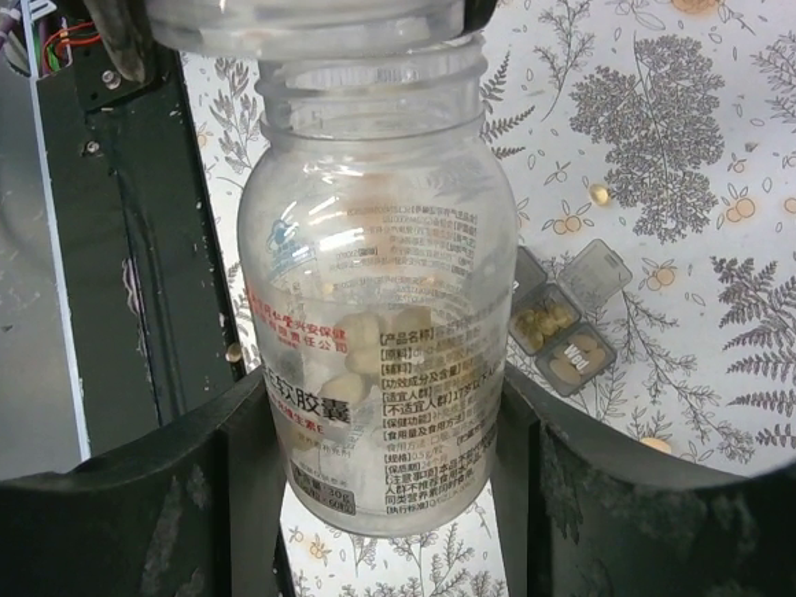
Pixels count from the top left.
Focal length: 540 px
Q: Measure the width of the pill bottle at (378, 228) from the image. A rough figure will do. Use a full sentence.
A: The width across the pill bottle at (378, 228) works out to 5 cm.
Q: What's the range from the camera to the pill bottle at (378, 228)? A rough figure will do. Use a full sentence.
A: The pill bottle at (378, 228) is at a depth of 8 cm.
